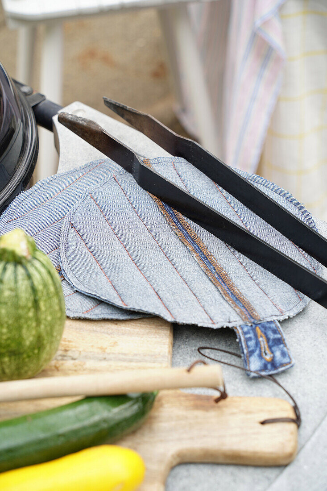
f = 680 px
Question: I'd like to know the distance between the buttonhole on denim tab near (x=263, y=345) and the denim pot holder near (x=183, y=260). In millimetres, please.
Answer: 102mm.

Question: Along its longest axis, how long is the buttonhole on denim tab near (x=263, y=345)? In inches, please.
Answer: 1.1in.

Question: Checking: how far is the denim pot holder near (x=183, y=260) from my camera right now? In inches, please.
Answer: 22.3in.

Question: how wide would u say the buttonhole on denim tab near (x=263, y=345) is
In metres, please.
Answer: 0.006m.

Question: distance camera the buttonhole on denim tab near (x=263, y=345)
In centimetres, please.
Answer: 51.3cm.

